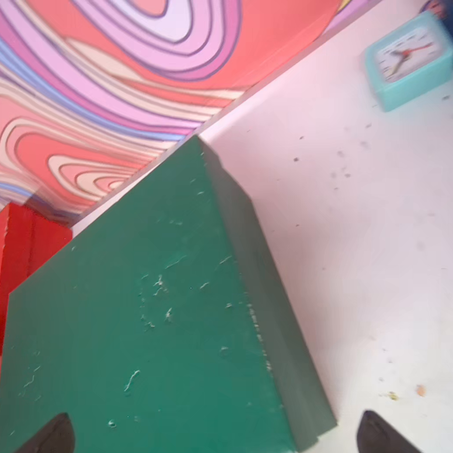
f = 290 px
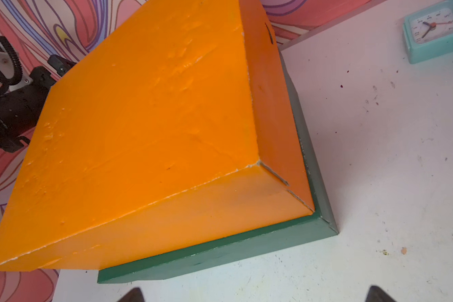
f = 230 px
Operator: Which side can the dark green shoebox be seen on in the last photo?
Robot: right
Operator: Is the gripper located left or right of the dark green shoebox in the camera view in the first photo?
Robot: right
